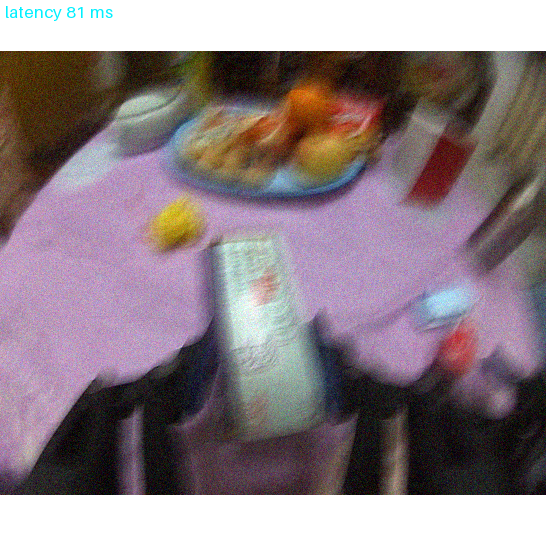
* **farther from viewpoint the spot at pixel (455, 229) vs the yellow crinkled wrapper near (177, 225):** spot at pixel (455, 229)
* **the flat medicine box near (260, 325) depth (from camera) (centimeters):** 10.6
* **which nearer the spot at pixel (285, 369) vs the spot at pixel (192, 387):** spot at pixel (192, 387)
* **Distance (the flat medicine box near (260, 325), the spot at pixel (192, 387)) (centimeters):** 4.5
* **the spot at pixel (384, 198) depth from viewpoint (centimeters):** 31.0
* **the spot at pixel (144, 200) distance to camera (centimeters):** 25.1
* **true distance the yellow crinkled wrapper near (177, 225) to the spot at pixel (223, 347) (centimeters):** 14.7
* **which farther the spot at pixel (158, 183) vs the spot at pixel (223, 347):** spot at pixel (158, 183)
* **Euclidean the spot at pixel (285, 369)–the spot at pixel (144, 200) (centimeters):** 26.5
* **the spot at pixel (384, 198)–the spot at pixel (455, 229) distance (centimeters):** 15.1
